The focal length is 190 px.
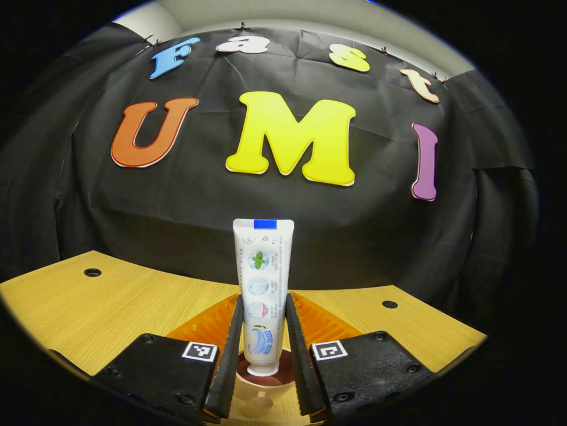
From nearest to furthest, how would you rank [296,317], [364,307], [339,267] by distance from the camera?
1. [296,317]
2. [364,307]
3. [339,267]

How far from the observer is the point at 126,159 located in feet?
1.277

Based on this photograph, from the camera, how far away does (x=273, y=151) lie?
45.0 cm

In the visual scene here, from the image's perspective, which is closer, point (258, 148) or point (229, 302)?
point (229, 302)

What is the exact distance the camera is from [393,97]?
0.517m

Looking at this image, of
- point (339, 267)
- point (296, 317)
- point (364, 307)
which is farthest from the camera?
point (339, 267)

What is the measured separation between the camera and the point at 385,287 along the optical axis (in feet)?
1.676

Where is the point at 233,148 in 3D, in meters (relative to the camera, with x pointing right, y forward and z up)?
(-0.126, 0.444, 0.187)

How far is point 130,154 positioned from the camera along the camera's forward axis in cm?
39.3

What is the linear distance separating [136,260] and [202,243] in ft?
0.725

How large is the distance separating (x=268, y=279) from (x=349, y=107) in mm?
594

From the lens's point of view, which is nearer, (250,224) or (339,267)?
(250,224)

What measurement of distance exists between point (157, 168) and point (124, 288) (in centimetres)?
35.1

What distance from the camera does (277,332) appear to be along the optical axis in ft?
0.346

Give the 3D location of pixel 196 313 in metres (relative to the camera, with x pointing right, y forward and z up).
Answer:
(-0.155, 0.275, -0.210)

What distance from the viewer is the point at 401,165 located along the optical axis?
48.8 centimetres

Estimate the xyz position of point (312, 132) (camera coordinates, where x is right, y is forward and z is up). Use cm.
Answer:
(8.0, 45.9, 24.1)

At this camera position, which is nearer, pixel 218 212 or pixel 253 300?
pixel 253 300

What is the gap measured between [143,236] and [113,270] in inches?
5.38

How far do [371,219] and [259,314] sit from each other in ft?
1.506

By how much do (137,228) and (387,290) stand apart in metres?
0.769

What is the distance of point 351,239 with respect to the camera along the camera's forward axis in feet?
1.572

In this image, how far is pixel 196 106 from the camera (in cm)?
43.3
